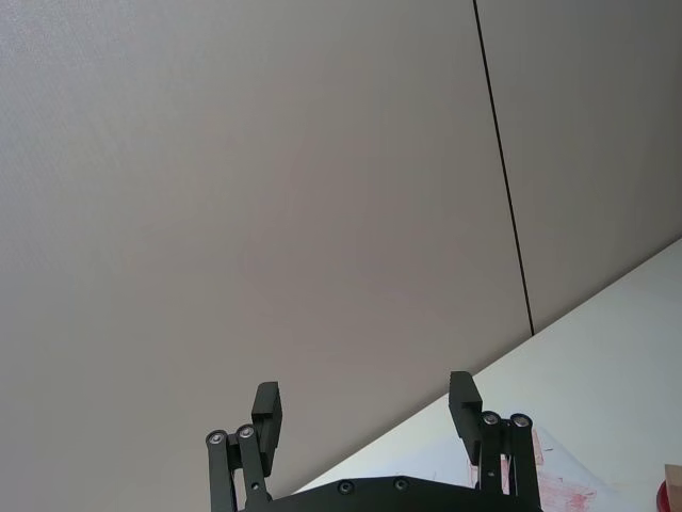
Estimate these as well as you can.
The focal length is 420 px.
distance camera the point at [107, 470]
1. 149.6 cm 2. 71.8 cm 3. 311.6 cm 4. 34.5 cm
4. 34.5 cm

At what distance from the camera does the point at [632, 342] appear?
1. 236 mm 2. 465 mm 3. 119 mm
2. 465 mm

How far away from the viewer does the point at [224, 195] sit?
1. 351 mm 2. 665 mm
1. 351 mm

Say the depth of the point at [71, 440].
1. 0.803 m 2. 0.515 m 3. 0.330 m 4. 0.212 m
3. 0.330 m

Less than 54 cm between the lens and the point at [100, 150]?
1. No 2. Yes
2. Yes

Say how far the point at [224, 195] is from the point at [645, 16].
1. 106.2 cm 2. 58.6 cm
2. 58.6 cm

